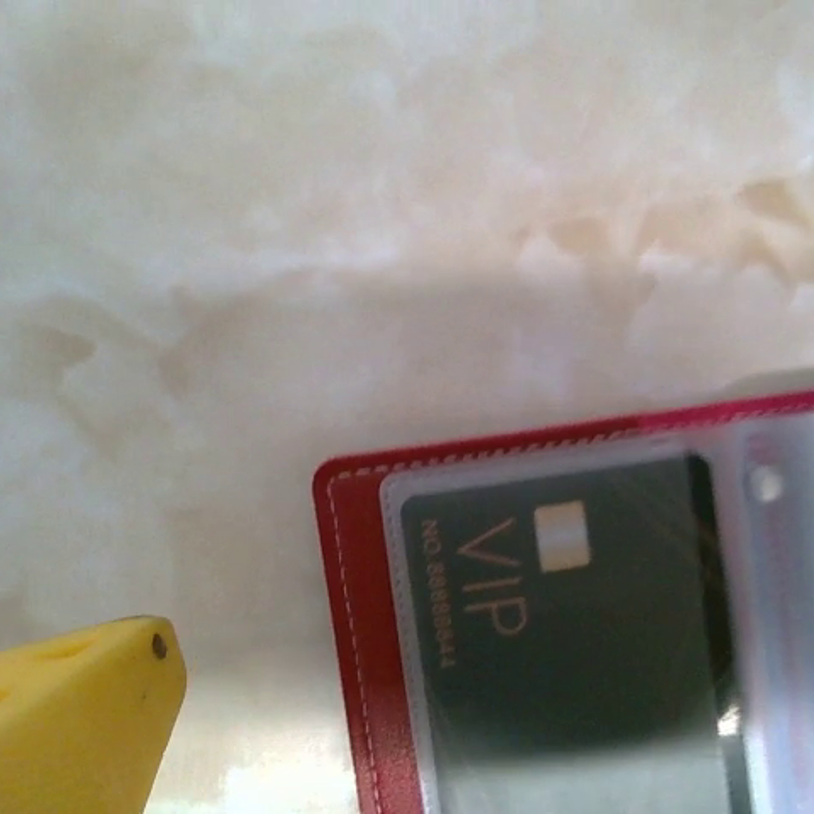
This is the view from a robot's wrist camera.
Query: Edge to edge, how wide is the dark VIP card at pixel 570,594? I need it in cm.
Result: 5.4 centimeters or so.
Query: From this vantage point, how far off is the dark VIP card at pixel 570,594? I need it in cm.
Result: The depth is 11.6 centimeters.
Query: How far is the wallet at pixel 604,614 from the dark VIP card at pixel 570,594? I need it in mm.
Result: It comes to 7 millimeters.
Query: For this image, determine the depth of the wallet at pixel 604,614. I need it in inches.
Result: Somewhere near 4.6 inches.
